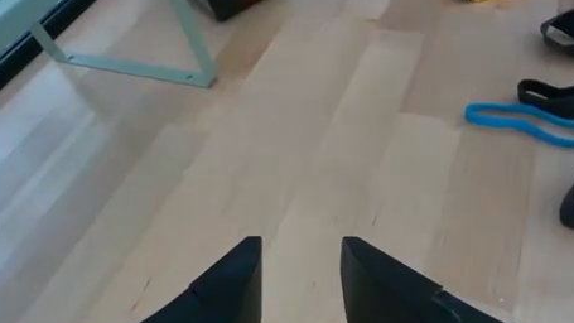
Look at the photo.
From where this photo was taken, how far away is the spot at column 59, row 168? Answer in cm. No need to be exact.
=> I'd say 35 centimeters.
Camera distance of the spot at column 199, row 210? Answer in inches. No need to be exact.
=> Approximately 12 inches.
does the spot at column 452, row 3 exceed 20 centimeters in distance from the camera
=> yes
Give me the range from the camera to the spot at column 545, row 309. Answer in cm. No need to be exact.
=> I'd estimate 21 centimeters.
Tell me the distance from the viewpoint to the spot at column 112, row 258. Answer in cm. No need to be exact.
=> Around 28 centimeters.
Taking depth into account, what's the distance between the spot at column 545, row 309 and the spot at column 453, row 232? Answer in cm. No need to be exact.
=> Best guess: 6 centimeters.
